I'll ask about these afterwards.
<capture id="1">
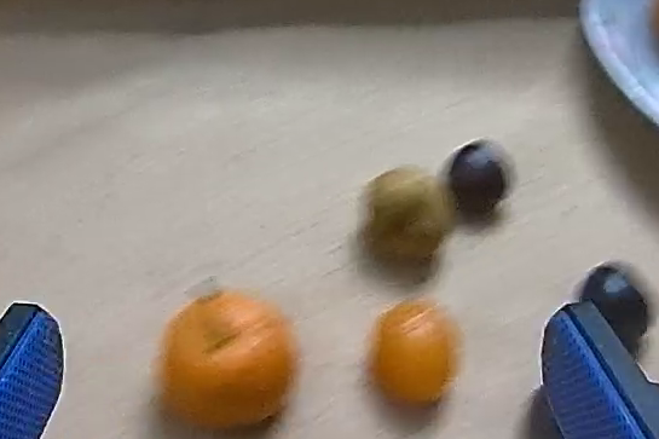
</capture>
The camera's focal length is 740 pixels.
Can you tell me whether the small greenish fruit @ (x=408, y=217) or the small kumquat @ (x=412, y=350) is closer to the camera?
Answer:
The small kumquat
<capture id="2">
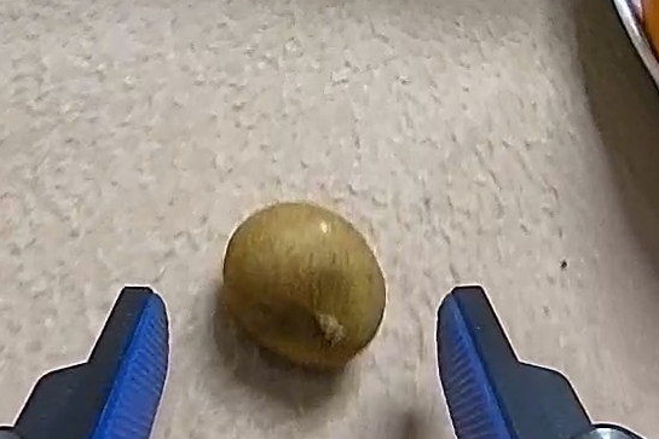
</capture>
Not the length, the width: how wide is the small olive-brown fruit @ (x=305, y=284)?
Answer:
2.8cm
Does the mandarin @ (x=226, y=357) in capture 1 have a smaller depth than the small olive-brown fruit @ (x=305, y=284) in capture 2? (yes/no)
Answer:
No
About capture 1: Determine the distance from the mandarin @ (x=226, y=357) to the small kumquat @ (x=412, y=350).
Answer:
5.1cm
